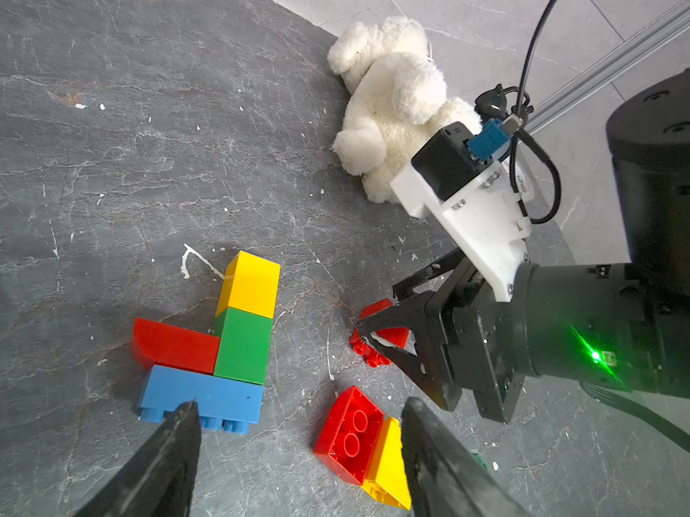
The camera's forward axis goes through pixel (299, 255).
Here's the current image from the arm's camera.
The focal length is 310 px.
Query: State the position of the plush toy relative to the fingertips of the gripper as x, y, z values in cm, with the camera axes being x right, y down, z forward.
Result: (9.0, -16.8, 19.2)
